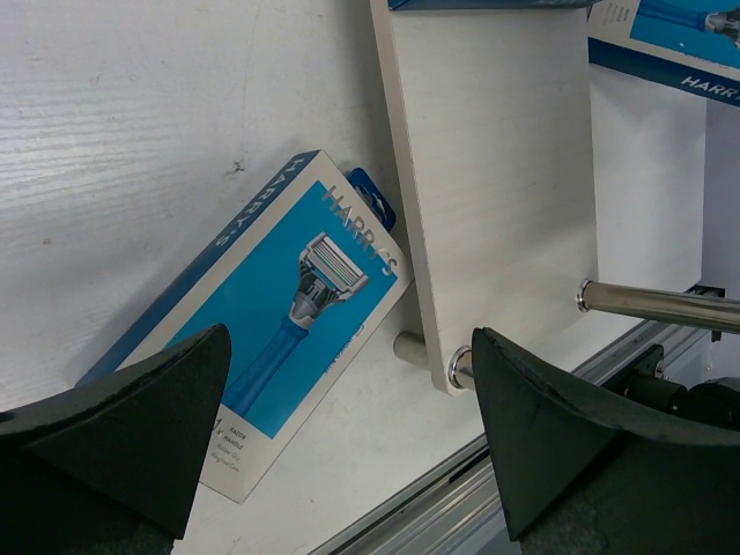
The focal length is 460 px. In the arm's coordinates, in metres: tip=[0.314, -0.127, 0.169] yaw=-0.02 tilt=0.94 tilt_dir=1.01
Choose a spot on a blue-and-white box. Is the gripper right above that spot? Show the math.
Blue-and-white box: pixel (304, 274)
Where the gripper would land: (232, 291)
Error right in the picture ≈ 0.045 m
Error up in the picture ≈ 0.007 m
Picture right, in the arm's axes = (cos(yaw), sin(yaw)) = (cos(-0.02), sin(-0.02)) = (1.000, -0.020)
Picture up, in the arm's axes = (-sin(yaw), cos(yaw)) = (0.020, 1.000)
Move = error right × picture right + error up × picture up = 0.045 × (1.000, -0.020) + 0.007 × (0.020, 1.000) = (0.045, 0.006) m
Goal = tip + move = (0.314, -0.127) + (0.045, 0.006) = (0.359, -0.121) m
Distance to move = √(0.045² + 0.006²) = 0.045 m
Lined up (within 0.02 m)? 0.045 ≥ 0.02, so no
